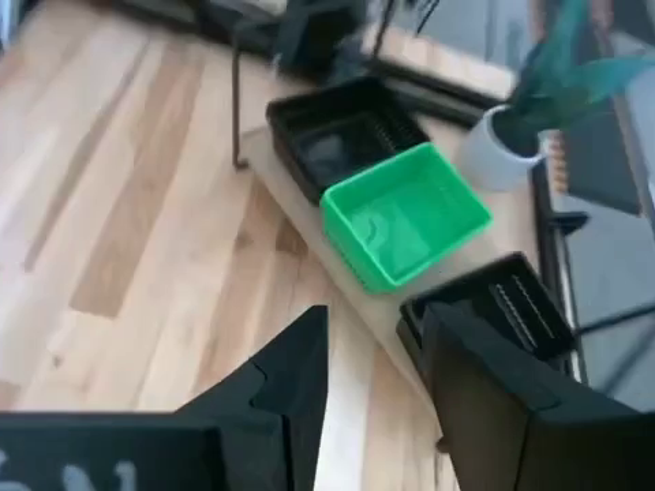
Query: How far into the scene is pixel (609, 224), counting from the camera?
(a) 129.2 centimeters
(b) 182.3 centimeters
Result: (b)
Query: How far away from the viewer does pixel (38, 164) sit?
(a) 47.4 centimeters
(b) 74.5 centimeters
Result: (a)
Query: Nearer to camera: pixel (335, 160), or pixel (545, 237)?
(a) pixel (545, 237)
(b) pixel (335, 160)
Result: (b)
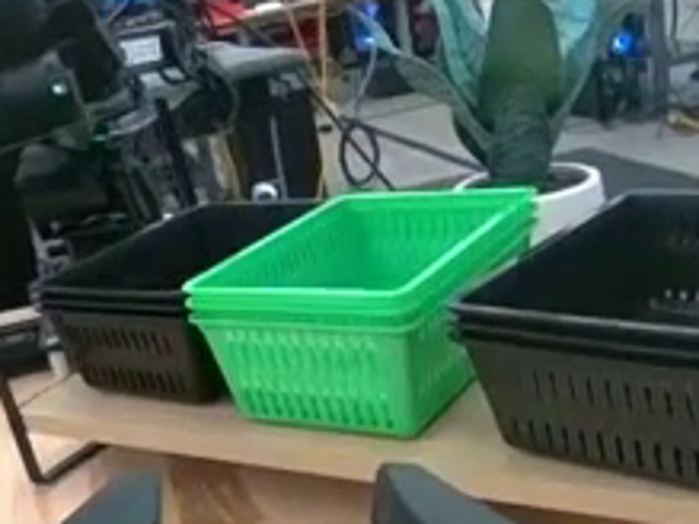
Query: How far into the scene is pixel (65, 170), counting from the camera?
(a) 135.5 centimeters
(b) 36.4 centimeters
(c) 261.6 centimeters
(d) 70.2 centimeters
Result: (d)
Query: How far away from the viewer does pixel (556, 388) sit?
(a) 42.2 centimeters
(b) 63.4 centimeters
(c) 95.1 centimeters
Result: (a)
Query: Nearer to camera: pixel (566, 311), or pixel (572, 461)?
(a) pixel (572, 461)
(b) pixel (566, 311)
Result: (a)
